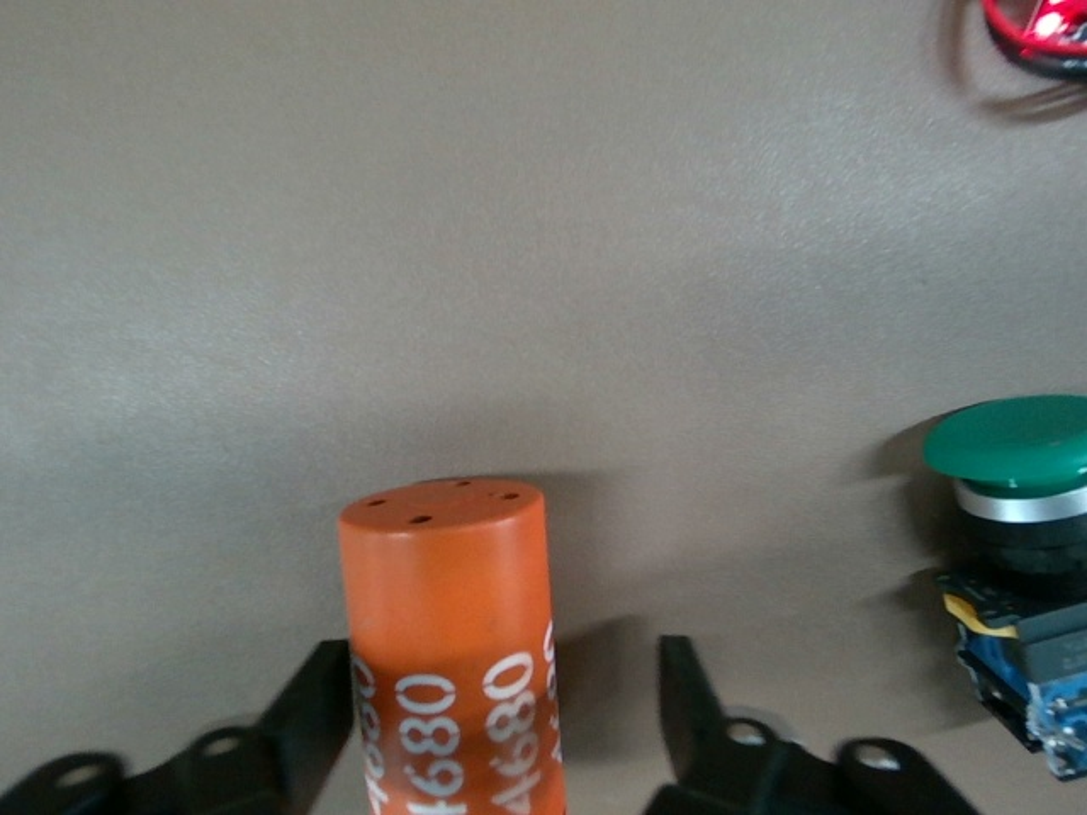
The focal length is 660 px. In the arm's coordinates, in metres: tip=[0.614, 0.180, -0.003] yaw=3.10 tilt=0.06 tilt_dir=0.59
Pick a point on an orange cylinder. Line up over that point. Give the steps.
Orange cylinder: pixel (449, 635)
Going straight down, the gripper lands at: (507, 663)
Offset right in the picture ≈ -0.007 m
Offset up in the picture ≈ 0.024 m
Picture right, in the arm's axes = (cos(yaw), sin(yaw)) = (cos(3.10), sin(3.10)) = (-0.999, 0.042)
Picture up, in the arm's axes = (-sin(yaw), cos(yaw)) = (-0.042, -0.999)
Move = offset right * picture right + offset up * picture up = -0.007 * (-0.999, 0.042) + 0.024 * (-0.042, -0.999) = (0.006, -0.024) m
Goal = tip + move = (0.614, 0.180) + (0.006, -0.024) = (0.620, 0.156) m
Length of the move = sqrt(0.006^2 + (-0.024)^2) = 0.025 m
Lined up before the move (within 0.02 m)? 0.025 >= 0.02, so no
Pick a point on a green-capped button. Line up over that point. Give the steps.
Green-capped button: pixel (1016, 554)
Going straight down, the gripper lands at: (507, 663)
Offset right in the picture ≈ 0.115 m
Offset up in the picture ≈ 0.032 m
Picture right, in the arm's axes = (cos(yaw), sin(yaw)) = (cos(3.10), sin(3.10)) = (-0.999, 0.042)
Picture up, in the arm's axes = (-sin(yaw), cos(yaw)) = (-0.042, -0.999)
Move = offset right * picture right + offset up * picture up = 0.115 * (-0.999, 0.042) + 0.032 * (-0.042, -0.999) = (-0.116, -0.027) m
Goal = tip + move = (0.614, 0.180) + (-0.116, -0.027) = (0.498, 0.153) m
Length of the move = sqrt((-0.116)^2 + (-0.027)^2) = 0.119 m
Lined up before the move (within 0.02 m)? 0.119 >= 0.02, so no
